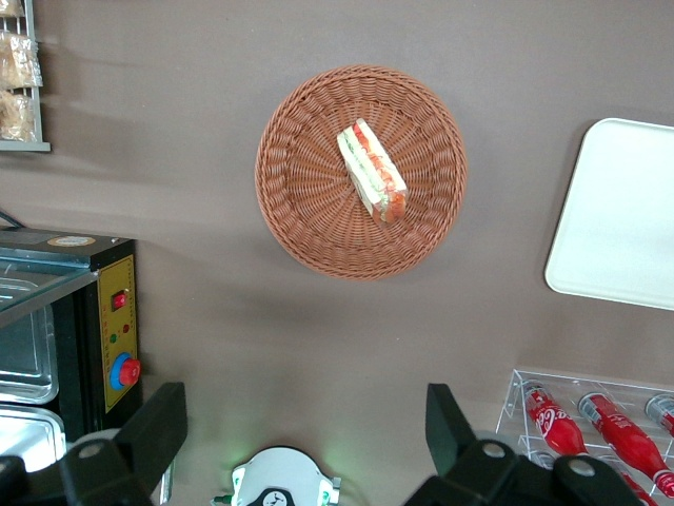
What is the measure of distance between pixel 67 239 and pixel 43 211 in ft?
0.309

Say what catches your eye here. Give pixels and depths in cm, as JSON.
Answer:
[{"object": "sandwich", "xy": [373, 170], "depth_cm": 51.3}, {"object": "basket", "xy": [305, 227], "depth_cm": 62.4}]

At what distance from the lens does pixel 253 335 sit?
27.42 inches

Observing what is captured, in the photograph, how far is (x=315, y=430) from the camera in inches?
29.08

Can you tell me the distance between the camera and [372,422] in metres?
0.729

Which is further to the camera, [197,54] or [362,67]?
[197,54]

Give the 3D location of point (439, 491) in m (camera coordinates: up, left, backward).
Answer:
(-0.048, -0.020, -0.083)

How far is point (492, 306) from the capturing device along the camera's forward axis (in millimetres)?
664

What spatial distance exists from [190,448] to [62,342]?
1.073 ft

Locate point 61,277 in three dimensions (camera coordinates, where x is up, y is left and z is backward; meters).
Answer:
(-0.024, 0.355, -0.518)

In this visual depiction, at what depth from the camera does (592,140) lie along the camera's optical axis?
58.6cm

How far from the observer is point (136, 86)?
1.971 ft

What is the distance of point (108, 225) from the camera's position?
65.7 cm

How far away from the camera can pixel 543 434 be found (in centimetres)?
59.7

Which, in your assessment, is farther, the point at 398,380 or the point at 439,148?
the point at 398,380

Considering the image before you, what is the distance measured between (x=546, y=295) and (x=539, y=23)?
39.8cm

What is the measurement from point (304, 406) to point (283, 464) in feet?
0.333

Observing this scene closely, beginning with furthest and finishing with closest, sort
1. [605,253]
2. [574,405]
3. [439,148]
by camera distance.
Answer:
[574,405] → [605,253] → [439,148]
